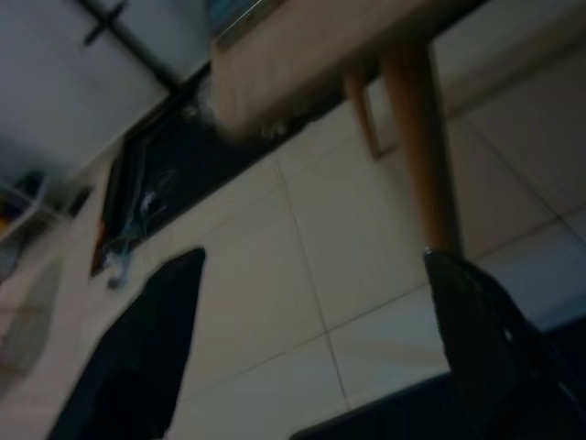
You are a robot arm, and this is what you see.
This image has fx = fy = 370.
Q: depth from camera for pixel column 524, row 82
A: Roughly 0.924 m
Q: Pixel column 483, row 321 vs pixel column 375, row 294: is the first one farther from the camera?
A: No
Q: How far off is pixel column 537, row 82 from whoever took this picture?
A: Roughly 0.906 m
Q: So how far away from us is pixel column 516, row 94 in this picture?
A: Roughly 0.916 m
